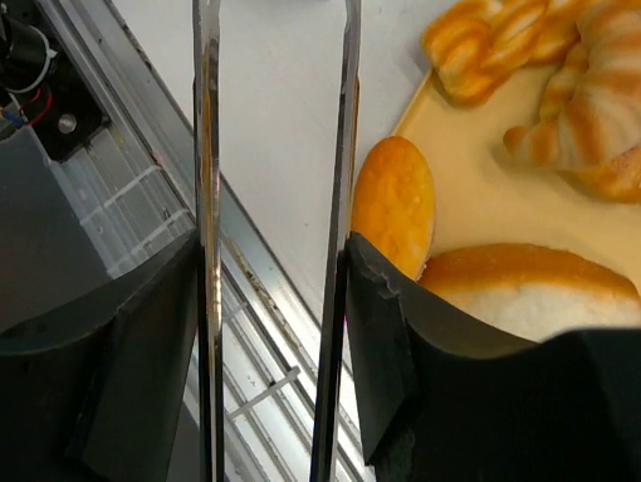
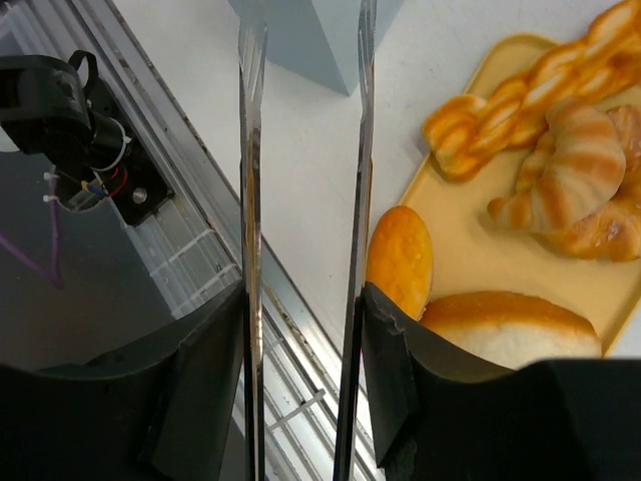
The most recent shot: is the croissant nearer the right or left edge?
Right.
